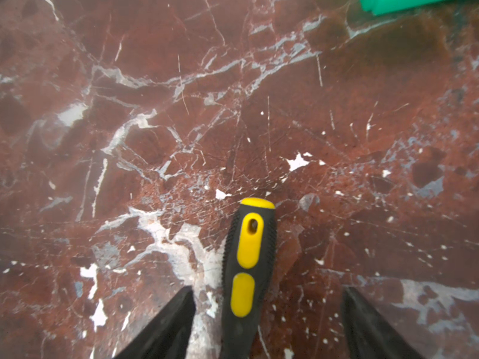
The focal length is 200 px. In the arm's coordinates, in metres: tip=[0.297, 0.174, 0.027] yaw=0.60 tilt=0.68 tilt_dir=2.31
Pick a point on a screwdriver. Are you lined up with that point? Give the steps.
Screwdriver: pixel (249, 257)
Going straight down, the gripper lands at: (263, 295)
Gap right in the picture ≈ -0.007 m
Gap up in the picture ≈ 0.017 m
Picture right, in the arm's axes = (cos(yaw), sin(yaw)) = (cos(0.60), sin(0.60)) = (0.825, 0.565)
Picture up, in the arm's axes = (-sin(yaw), cos(yaw)) = (-0.565, 0.825)
Move = gap right × picture right + gap up × picture up = -0.007 × (0.825, 0.565) + 0.017 × (-0.565, 0.825) = (-0.015, 0.010) m
Goal = tip + move = (0.297, 0.174) + (-0.015, 0.010) = (0.282, 0.184) m
Distance to move = √((-0.015)² + 0.010²) = 0.018 m
Lined up (within 0.02 m)? 0.018 < 0.02, so yes
